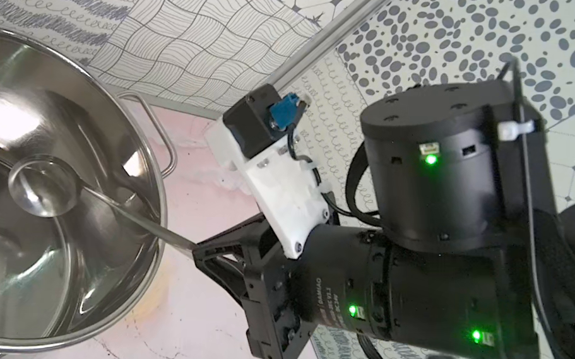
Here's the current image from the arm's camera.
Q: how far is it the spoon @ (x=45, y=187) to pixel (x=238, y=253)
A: roughly 311 mm
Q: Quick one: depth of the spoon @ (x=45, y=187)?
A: Estimated at 464 mm.
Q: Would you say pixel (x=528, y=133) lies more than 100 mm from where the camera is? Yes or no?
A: Yes
